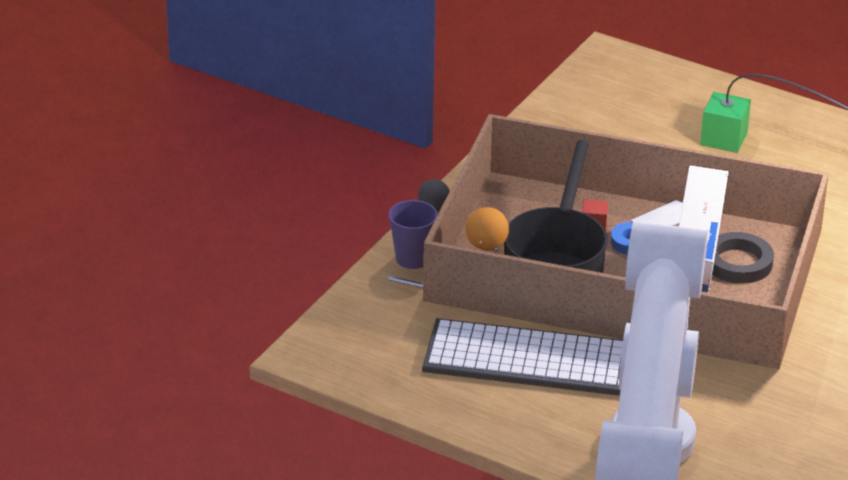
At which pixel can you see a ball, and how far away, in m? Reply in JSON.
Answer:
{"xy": [433, 193], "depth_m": 4.562}

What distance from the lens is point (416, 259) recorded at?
4.450m

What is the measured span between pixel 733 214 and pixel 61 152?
2.069 m

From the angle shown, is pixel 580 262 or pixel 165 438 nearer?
pixel 580 262

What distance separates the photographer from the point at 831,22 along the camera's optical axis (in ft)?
21.772

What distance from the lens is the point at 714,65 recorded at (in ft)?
21.219

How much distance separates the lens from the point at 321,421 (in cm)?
536.5

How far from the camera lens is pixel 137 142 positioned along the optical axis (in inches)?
242.79

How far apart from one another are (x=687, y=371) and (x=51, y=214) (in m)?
2.339

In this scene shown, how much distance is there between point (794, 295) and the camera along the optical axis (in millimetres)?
4278

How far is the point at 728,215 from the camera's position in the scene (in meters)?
4.597

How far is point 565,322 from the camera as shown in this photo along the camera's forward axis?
433.3 centimetres

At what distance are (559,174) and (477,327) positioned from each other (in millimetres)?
454

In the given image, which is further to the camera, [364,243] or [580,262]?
[364,243]

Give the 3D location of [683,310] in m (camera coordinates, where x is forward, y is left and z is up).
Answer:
(3.800, -0.373, -0.101)

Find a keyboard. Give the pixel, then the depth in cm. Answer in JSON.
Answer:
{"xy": [524, 356], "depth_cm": 425.2}

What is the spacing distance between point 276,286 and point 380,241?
48.35 inches

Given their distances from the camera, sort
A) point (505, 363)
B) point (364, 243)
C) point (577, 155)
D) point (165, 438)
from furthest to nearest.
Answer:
point (364, 243) → point (165, 438) → point (577, 155) → point (505, 363)

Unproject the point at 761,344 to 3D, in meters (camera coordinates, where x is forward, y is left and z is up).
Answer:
(4.242, -0.542, -0.168)
